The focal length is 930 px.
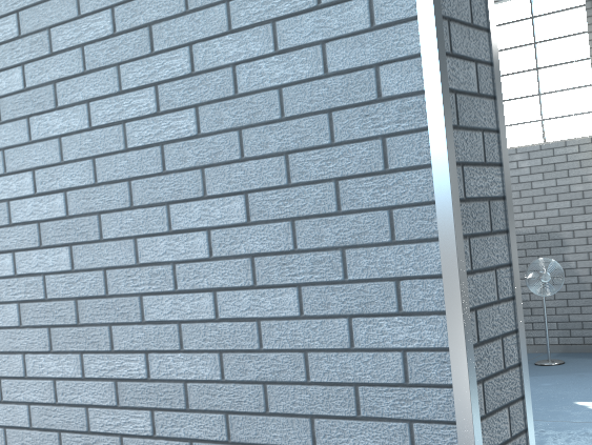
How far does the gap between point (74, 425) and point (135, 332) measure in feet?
1.17

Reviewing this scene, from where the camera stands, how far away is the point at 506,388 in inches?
77.9

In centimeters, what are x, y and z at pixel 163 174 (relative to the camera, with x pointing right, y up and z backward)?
(-32, 12, -223)

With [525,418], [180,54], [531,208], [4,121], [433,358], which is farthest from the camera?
[531,208]

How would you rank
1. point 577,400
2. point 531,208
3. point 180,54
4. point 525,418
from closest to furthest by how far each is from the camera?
point 525,418, point 180,54, point 577,400, point 531,208

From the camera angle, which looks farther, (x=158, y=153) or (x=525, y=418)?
(x=158, y=153)

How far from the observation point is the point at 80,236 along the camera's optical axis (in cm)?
240

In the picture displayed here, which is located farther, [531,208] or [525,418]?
[531,208]

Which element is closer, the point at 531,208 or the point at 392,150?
the point at 392,150

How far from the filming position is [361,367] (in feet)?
6.40

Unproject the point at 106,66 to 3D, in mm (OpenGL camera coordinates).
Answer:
(-474, 391, -2322)

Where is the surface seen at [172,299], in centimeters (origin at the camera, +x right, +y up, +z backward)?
(-30, -19, -223)

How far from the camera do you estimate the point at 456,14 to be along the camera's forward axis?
1.93 metres

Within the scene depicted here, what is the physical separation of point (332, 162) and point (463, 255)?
1.10 ft

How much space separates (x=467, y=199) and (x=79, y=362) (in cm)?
113

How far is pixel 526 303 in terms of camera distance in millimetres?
9344

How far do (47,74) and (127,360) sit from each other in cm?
79

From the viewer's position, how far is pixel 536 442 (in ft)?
18.4

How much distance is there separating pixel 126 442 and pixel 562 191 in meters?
7.44

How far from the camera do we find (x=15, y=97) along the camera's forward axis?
8.27ft

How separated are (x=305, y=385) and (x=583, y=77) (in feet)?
25.6

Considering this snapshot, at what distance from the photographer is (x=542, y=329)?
9262mm

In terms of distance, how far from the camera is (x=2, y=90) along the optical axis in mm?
2549
